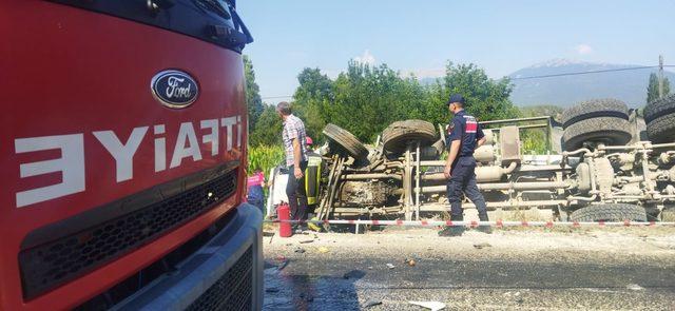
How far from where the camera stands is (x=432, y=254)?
5336 mm

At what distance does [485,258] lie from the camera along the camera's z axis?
5102 mm

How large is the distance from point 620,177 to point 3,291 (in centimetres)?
697

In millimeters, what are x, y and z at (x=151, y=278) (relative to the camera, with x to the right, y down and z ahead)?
(-610, 405, 1699)

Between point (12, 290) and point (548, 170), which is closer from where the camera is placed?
point (12, 290)

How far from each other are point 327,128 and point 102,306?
223 inches

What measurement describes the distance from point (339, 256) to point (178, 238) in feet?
12.2

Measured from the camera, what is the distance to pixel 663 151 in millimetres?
6699

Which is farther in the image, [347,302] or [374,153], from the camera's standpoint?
[374,153]

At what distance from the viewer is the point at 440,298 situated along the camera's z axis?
13.1 ft

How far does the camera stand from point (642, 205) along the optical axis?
254 inches

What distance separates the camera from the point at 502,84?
43188 mm

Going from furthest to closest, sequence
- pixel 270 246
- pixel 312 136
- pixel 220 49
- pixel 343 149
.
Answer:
pixel 312 136
pixel 343 149
pixel 270 246
pixel 220 49

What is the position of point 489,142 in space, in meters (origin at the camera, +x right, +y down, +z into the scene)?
(2.18, -0.18, 7.40)

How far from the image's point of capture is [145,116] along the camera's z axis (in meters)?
1.51

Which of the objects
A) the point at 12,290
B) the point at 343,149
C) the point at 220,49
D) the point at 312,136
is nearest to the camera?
the point at 12,290

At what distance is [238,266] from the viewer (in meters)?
2.20

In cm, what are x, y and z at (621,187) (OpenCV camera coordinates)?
(364, 41, 663)

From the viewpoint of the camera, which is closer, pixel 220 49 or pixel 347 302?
pixel 220 49

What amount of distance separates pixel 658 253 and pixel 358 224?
3.22 m

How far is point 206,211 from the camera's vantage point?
2.03 meters

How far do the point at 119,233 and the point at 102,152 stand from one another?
0.87ft

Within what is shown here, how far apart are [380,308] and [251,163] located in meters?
10.8
